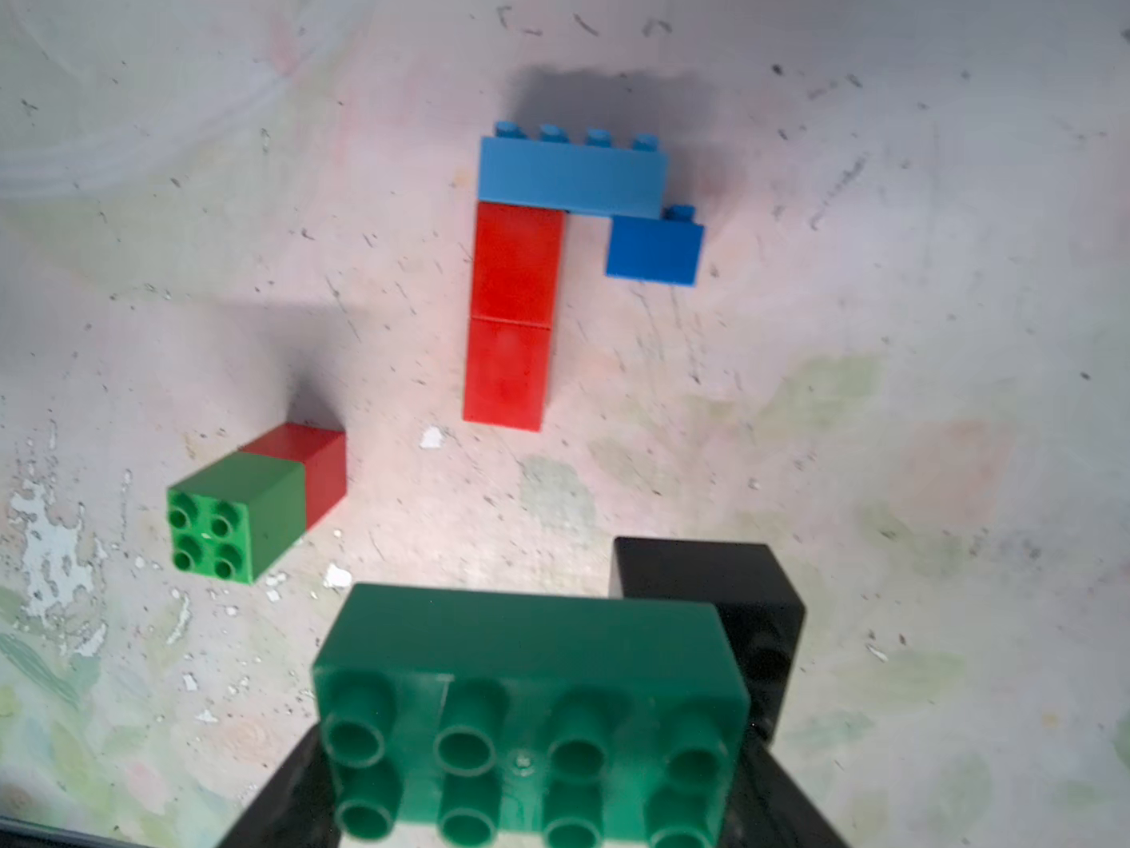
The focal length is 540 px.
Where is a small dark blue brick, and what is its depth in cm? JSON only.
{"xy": [654, 248], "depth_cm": 18.9}
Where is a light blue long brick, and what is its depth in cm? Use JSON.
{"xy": [574, 175], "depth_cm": 18.6}
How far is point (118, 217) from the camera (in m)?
0.26
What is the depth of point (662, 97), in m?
0.20
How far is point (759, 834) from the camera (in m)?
0.07
